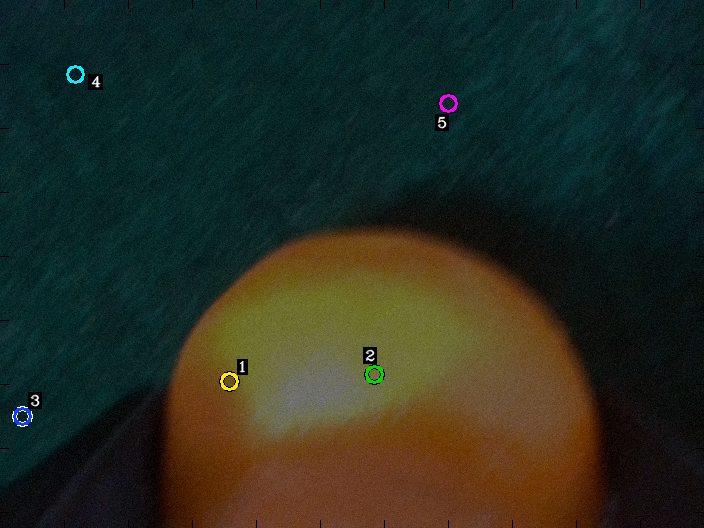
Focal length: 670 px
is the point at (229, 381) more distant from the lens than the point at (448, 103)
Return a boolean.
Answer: False
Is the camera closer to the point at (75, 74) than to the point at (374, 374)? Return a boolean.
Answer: False
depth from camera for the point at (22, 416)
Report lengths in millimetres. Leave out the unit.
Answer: 153
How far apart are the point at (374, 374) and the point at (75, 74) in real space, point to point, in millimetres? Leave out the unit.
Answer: 103
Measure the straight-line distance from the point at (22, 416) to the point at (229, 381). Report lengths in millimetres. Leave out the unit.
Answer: 81
